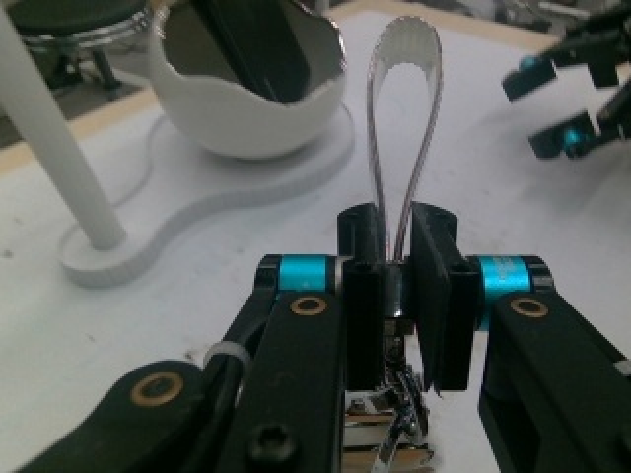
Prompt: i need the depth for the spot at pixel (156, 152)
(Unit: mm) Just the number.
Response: 345

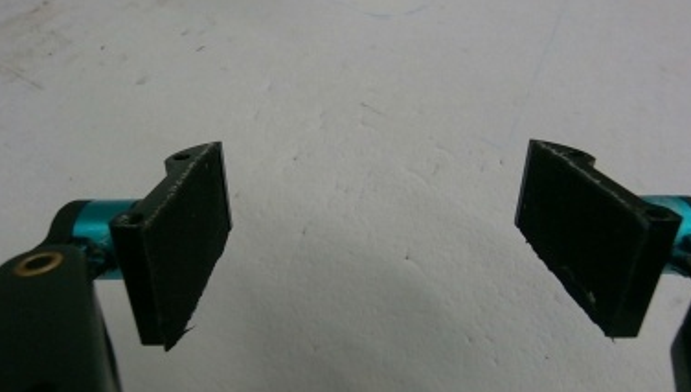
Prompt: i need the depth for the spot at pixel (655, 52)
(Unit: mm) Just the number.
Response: 230

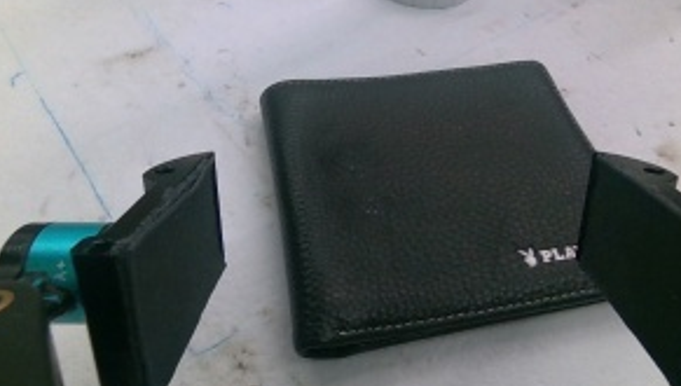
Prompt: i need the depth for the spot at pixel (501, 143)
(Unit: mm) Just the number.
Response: 176

